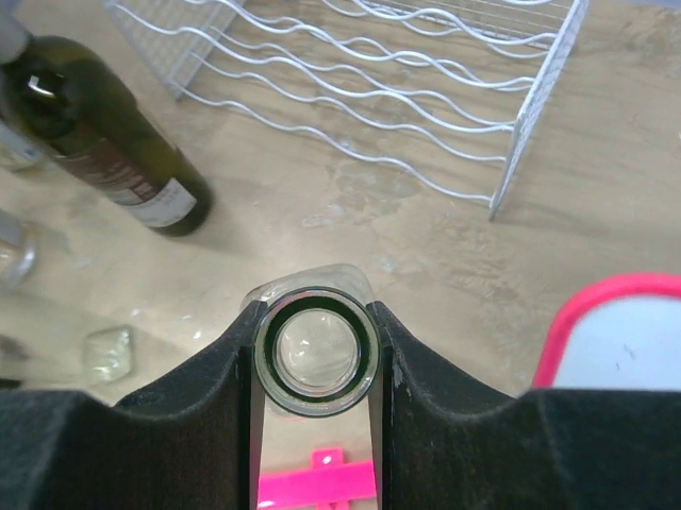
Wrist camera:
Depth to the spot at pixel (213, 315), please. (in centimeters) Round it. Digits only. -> 42
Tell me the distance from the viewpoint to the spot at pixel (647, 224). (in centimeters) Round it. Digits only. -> 40
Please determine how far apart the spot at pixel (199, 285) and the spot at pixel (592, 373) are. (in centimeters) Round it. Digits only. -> 35
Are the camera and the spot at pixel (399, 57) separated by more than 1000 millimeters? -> no
